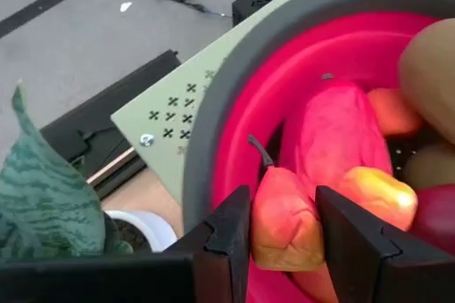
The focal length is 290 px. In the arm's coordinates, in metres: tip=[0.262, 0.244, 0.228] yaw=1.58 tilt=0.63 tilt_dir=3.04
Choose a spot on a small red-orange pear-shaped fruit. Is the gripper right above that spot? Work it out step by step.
Small red-orange pear-shaped fruit: at (280, 216)
Spot straight below the gripper: (284, 195)
Gap right in the image ~ -0.005 m
Gap up in the image ~ -0.008 m
Image right, in the arm's axes = (cos(yaw), sin(yaw)) = (cos(1.58), sin(1.58)) = (-0.009, 1.000)
Image up, in the arm's axes = (-sin(yaw), cos(yaw)) = (-1.000, -0.009)
Move = gap right * image right + gap up * image up = -0.005 * (-0.009, 1.000) + (-0.008) * (-1.000, -0.009) = (0.008, -0.005) m
Target = tip + move = (0.262, 0.244) + (0.008, -0.005) = (0.270, 0.239) m
Length of the move = sqrt(0.008**2 + (-0.005)**2) = 0.009 m
Lined up (within 0.02 m)? 0.009 < 0.02, so yes
